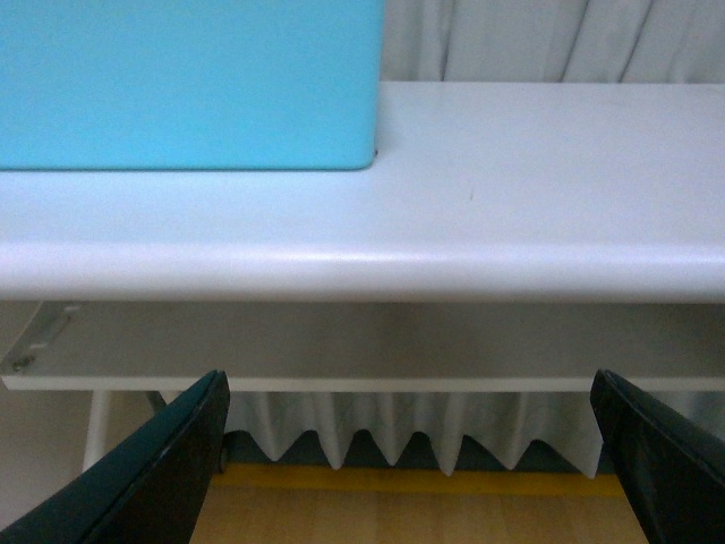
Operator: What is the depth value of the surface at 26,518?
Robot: 6.1 cm
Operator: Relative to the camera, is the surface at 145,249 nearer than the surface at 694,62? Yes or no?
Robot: Yes
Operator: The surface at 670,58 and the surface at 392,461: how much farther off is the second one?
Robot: 30.7 cm
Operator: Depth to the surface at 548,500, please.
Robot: 85.0 cm
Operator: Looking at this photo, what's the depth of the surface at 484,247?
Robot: 22.0 cm
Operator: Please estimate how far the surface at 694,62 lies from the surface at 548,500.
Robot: 75.3 cm
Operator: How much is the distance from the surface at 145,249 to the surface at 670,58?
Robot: 66.6 cm
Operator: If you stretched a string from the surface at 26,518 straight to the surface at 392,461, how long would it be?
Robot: 88.5 cm
